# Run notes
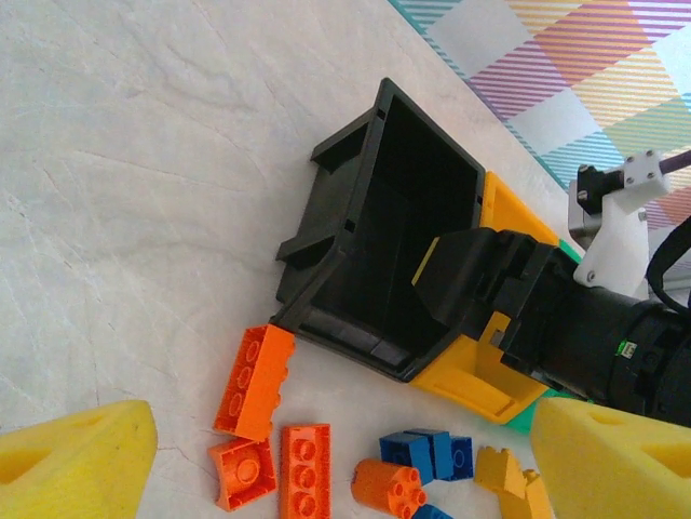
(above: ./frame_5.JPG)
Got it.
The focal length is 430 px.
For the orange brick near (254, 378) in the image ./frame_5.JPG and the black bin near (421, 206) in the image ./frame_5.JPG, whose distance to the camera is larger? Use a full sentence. For the orange brick near (254, 378) in the image ./frame_5.JPG versus the black bin near (421, 206) in the image ./frame_5.JPG, the deeper object is the black bin.
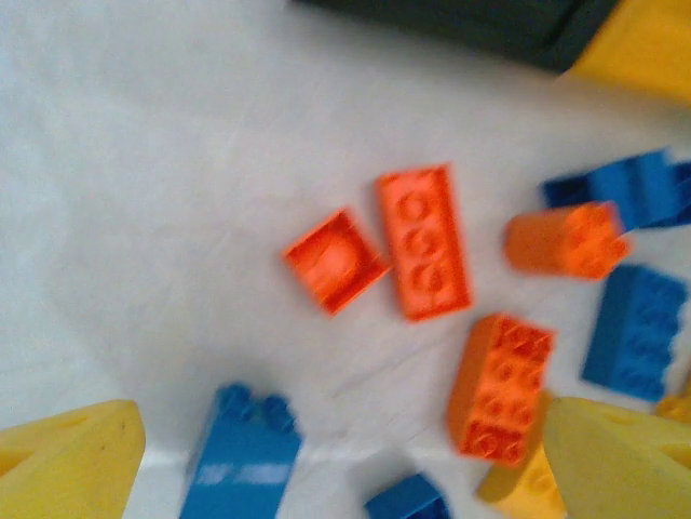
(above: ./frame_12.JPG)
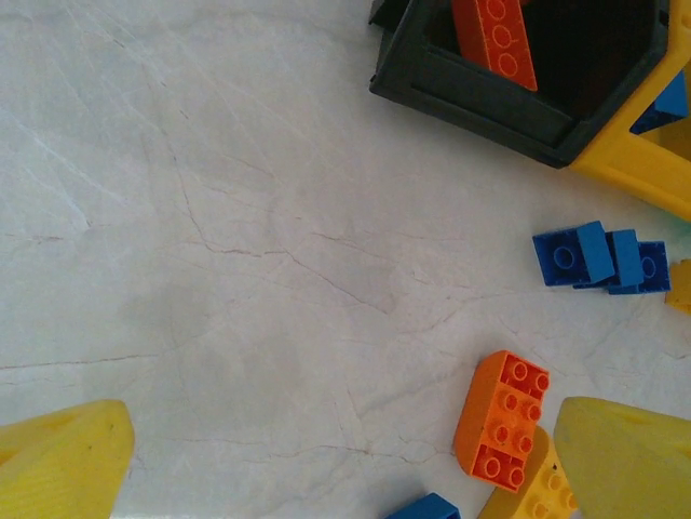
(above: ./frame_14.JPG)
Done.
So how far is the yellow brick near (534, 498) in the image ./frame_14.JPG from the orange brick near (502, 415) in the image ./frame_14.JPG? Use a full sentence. The straight-line distance between the yellow brick near (534, 498) in the image ./frame_14.JPG and the orange brick near (502, 415) in the image ./frame_14.JPG is 4.6cm.
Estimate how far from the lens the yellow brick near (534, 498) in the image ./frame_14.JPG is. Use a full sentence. The yellow brick near (534, 498) in the image ./frame_14.JPG appears at a camera distance of 21.2cm.
